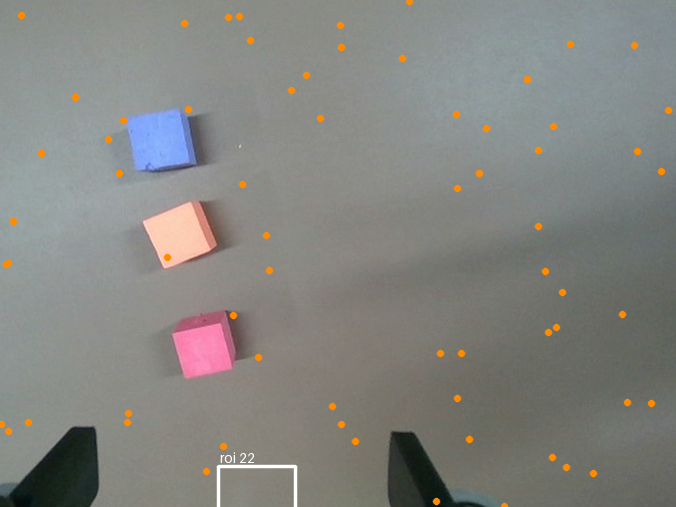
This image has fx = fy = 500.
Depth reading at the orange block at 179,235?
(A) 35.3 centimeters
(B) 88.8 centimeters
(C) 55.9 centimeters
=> C
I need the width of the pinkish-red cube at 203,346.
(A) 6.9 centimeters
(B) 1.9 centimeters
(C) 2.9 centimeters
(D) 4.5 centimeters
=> A
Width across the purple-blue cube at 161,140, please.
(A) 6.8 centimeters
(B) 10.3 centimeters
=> A
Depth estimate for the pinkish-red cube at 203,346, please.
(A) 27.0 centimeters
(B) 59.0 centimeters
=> B
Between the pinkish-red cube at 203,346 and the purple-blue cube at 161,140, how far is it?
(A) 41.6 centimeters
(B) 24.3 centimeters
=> B
